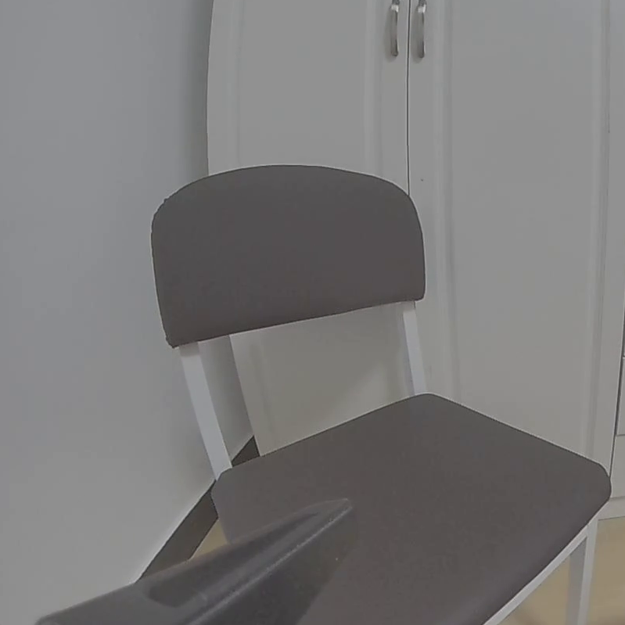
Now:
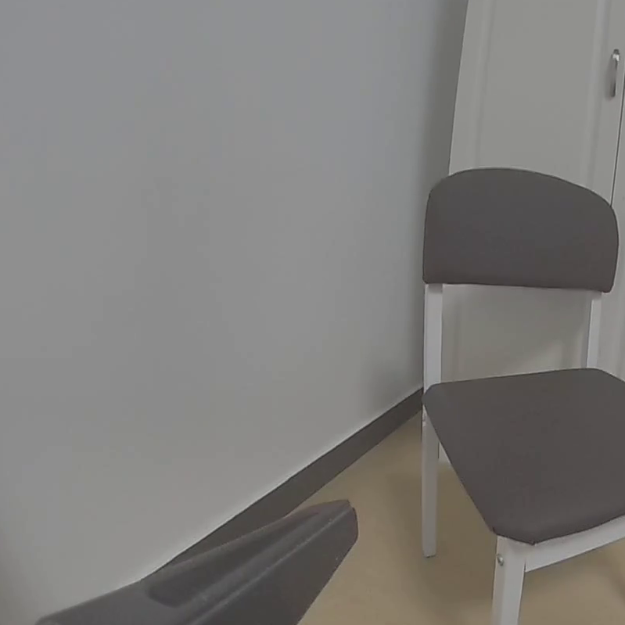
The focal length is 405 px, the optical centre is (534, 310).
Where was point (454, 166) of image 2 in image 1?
[207, 164]
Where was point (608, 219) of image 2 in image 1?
[404, 211]
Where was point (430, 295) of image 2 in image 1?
[185, 359]
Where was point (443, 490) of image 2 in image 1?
hidden
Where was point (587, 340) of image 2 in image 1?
[409, 359]
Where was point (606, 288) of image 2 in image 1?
[418, 294]
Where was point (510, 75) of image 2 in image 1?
[270, 47]
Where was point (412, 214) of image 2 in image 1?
hidden
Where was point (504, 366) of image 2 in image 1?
[324, 405]
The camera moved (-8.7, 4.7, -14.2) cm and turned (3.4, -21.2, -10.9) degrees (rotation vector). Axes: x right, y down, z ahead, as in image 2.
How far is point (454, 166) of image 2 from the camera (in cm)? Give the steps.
Same point in image 1: (207, 164)
Lens distortion: too large to triangulate
Depth ≈ 93.3 cm
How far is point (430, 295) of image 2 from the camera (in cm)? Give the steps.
Same point in image 1: (185, 359)
Lens distortion: too large to triangulate
Depth ≈ 65.1 cm
